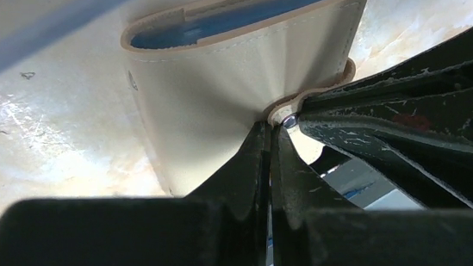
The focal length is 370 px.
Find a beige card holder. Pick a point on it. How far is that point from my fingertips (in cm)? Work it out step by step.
Where the fingertips would meet: pixel (268, 135), depth: about 14.9 cm
Beige card holder: pixel (218, 71), depth: about 10.9 cm
Forward = object depth - fingertip depth = 10.9 - 14.9 = -4.0 cm
Right of the fingertips: about -1.5 cm
Down from the fingertips: about -2.4 cm
Total distance = sqrt(forward^2 + right^2 + down^2) = sqrt((-4.0)^2 + (-1.5)^2 + (-2.4)^2) = 4.9 cm
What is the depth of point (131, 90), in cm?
12.2
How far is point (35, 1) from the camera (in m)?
0.088
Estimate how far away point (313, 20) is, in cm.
11.4
